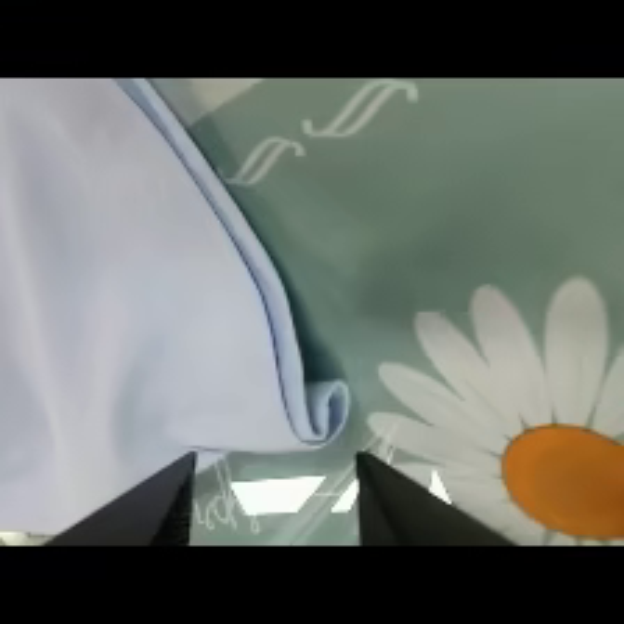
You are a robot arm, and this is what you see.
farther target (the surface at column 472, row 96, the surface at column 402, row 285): The surface at column 402, row 285
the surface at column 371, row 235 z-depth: 174 millimetres
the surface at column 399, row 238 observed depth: 169 millimetres
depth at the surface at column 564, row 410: 165 millimetres
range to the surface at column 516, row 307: 160 millimetres
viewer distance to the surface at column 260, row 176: 186 millimetres
